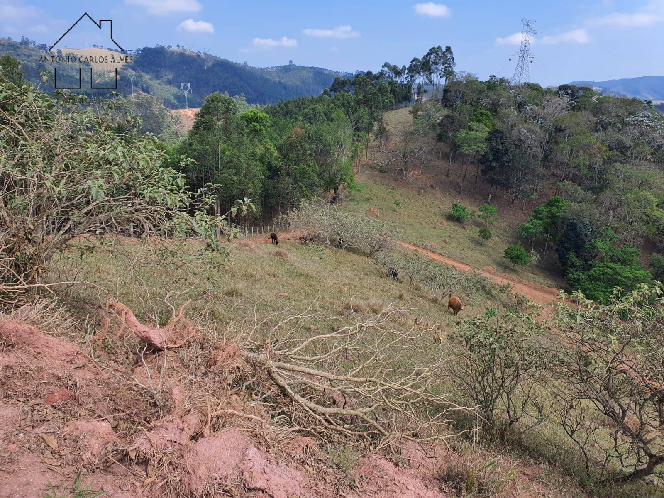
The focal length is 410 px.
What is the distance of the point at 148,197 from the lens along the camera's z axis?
5328 millimetres

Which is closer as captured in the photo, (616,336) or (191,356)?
(191,356)

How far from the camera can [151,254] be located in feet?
19.3

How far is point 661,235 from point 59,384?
1533 inches

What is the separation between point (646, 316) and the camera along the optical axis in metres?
5.45

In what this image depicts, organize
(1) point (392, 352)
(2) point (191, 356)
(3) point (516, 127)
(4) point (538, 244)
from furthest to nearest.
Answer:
(3) point (516, 127)
(4) point (538, 244)
(1) point (392, 352)
(2) point (191, 356)

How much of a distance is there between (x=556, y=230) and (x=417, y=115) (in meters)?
24.7

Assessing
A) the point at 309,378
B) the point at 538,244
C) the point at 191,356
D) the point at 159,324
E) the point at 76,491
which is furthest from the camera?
the point at 538,244

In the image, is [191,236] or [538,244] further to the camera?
[538,244]

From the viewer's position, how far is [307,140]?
3319cm

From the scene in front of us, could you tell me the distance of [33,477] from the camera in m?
2.77

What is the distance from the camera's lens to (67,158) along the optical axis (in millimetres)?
5383

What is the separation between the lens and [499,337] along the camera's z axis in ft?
20.9

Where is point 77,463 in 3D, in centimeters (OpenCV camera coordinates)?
(-186, 157, 300)

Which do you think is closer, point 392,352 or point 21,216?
point 21,216

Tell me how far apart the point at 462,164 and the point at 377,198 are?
511 inches

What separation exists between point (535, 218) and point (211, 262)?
33.1m

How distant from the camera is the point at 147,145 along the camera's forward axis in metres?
6.17

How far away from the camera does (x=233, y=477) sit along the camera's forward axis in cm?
322

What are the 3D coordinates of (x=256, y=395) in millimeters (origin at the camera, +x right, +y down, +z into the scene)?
(-809, 1563, 4395)

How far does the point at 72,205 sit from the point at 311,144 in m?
31.5

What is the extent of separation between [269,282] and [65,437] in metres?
10.1

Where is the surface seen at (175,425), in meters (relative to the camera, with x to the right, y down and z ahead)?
(-1.29, 1.45, 3.39)
